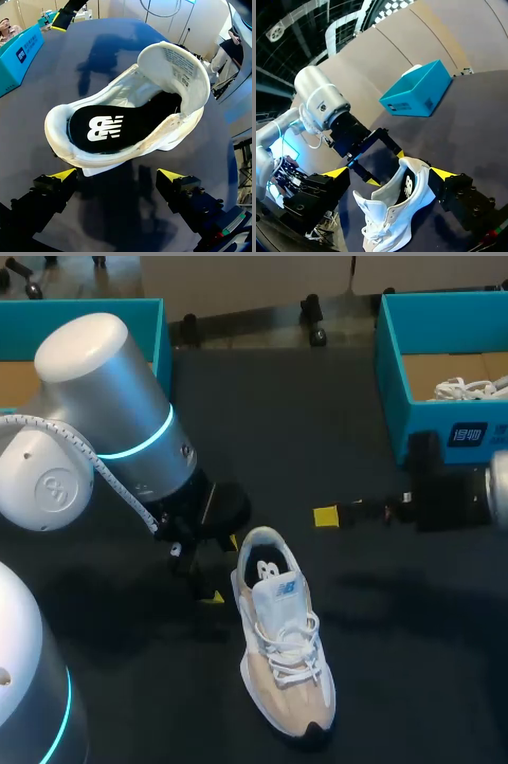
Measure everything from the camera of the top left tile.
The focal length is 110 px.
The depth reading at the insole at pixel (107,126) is 13.6 cm.
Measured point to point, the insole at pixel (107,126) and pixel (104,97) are 3.6 cm apart.
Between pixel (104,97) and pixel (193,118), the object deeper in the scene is pixel (193,118).
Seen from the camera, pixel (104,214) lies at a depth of 14.3 cm.
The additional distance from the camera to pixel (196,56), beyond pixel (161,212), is 158.7 cm.
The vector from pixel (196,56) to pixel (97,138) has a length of 277.0 cm.
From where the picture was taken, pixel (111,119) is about 14.2 cm away.
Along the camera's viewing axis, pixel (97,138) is 12.4 cm out.
